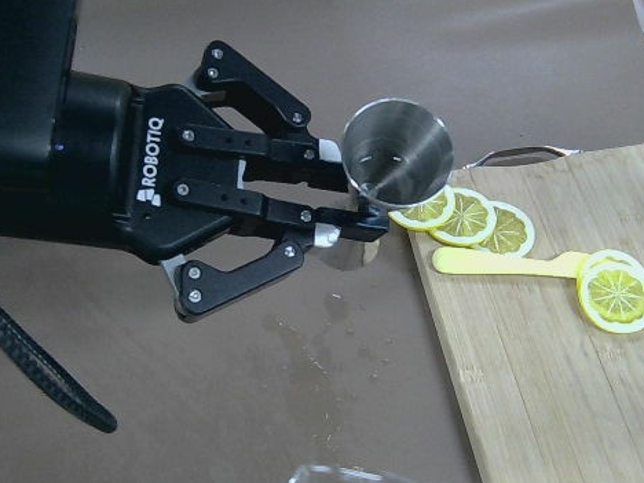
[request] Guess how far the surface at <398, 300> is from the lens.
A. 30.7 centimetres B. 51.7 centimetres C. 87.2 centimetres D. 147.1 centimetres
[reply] B
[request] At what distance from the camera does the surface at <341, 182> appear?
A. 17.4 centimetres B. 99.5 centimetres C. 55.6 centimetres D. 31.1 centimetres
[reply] D
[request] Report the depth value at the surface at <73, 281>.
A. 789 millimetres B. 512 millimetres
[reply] B
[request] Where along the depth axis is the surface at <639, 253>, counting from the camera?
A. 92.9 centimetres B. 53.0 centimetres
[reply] B
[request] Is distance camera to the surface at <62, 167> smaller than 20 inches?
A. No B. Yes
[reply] B
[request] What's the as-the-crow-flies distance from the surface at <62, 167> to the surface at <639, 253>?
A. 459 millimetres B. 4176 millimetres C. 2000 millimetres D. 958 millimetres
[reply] A
